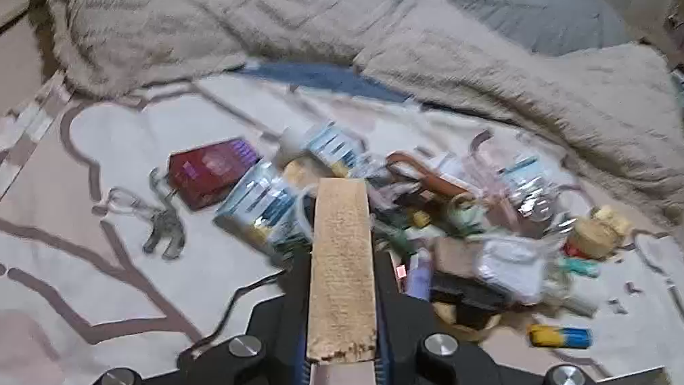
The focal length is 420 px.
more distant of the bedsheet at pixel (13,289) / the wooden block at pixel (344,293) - The bedsheet.
